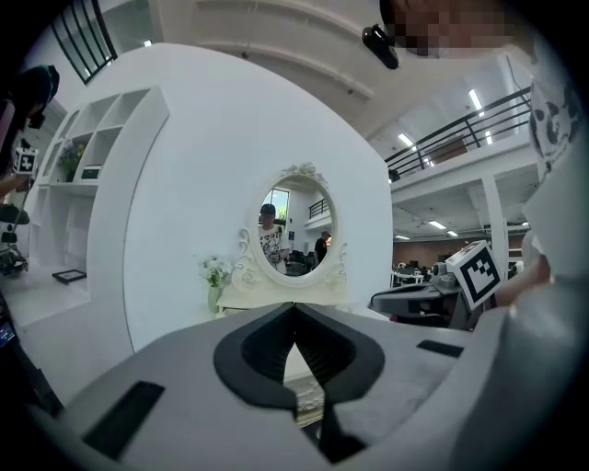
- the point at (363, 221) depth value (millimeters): 931
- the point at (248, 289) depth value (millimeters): 637
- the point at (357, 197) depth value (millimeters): 930
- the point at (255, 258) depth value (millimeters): 654
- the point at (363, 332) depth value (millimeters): 61
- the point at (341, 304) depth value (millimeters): 665
